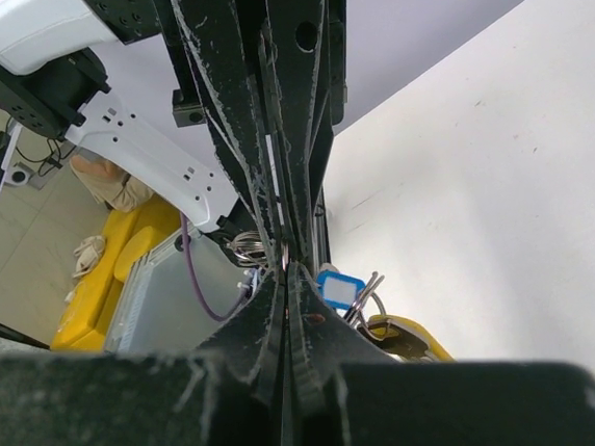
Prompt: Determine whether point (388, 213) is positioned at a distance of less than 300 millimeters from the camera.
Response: no

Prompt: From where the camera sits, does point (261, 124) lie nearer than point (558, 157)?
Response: yes

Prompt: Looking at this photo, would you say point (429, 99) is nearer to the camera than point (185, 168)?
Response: no

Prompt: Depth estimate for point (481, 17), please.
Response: about 698 millimeters

